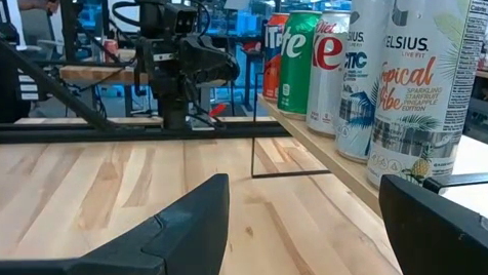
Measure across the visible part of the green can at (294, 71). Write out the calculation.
Actual size ≈ 12.7 cm
Endpoints: (288, 116), (304, 11)
Size in pixels = √((304 − 288)² + (116 − 11)²) = 106 px
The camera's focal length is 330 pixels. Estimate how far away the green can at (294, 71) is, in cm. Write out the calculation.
Depth = focal length × actual size ÷ size in pixels = 330 × 12.7 ÷ 106 = 39.5 cm
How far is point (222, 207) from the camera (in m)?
0.09
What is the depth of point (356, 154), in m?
0.28
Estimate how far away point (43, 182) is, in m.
0.46
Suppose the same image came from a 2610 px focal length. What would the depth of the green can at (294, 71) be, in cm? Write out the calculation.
Depth = focal length × actual size ÷ size in pixels = 2610 × 12.7 ÷ 106 = 312.7 cm
